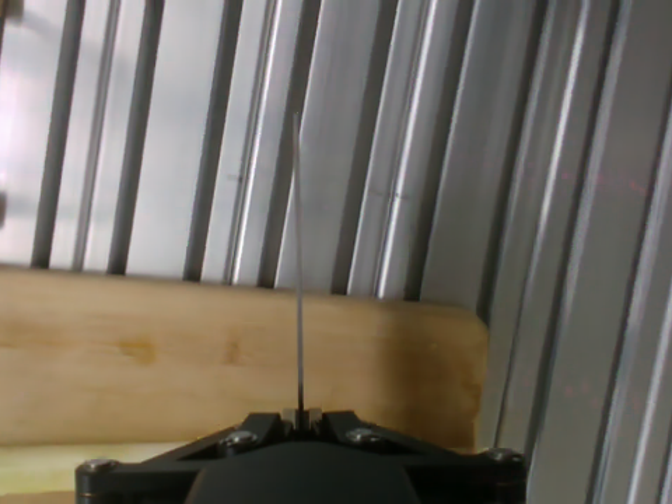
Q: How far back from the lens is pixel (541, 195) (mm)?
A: 343 millimetres
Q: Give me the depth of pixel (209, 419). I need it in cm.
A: 32.4 centimetres
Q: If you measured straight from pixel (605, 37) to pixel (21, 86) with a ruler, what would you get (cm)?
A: 30.5 centimetres
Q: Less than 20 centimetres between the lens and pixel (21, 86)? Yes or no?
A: no
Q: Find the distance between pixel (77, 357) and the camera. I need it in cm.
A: 31.7 centimetres
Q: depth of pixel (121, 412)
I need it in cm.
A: 32.0 centimetres
